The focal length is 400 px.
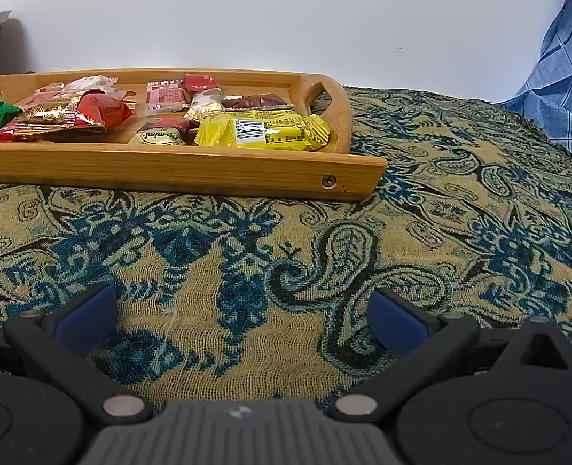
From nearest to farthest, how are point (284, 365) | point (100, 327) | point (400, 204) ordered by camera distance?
1. point (100, 327)
2. point (284, 365)
3. point (400, 204)

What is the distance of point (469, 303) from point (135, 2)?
64.2cm

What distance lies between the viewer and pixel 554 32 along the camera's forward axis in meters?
0.56

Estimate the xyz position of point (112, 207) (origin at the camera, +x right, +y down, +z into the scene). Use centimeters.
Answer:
(-9.4, -1.3, 20.2)

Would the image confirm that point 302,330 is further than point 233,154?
No

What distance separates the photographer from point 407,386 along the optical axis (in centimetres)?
6.6

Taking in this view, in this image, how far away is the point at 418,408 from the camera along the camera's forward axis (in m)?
0.06

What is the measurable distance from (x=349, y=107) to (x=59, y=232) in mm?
201

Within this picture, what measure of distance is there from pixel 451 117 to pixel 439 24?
0.26 metres

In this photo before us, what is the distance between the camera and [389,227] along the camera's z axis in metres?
0.21

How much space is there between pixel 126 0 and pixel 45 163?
490 millimetres

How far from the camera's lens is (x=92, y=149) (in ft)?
0.66

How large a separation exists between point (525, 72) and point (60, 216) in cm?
78.3

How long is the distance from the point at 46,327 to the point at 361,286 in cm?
12.7

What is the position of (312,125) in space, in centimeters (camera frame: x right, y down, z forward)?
(1.7, -6.7, 24.4)

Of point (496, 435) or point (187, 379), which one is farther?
point (187, 379)

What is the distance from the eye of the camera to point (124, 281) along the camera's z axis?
0.522 feet

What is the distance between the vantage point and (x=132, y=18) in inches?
21.85

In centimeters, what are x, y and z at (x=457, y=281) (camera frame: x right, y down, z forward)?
(8.2, 2.5, 17.7)

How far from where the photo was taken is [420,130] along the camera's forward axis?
36.4 centimetres

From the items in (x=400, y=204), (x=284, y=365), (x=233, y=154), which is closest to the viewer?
(x=284, y=365)

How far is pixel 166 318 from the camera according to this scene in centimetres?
14.6

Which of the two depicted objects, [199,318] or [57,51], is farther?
[57,51]
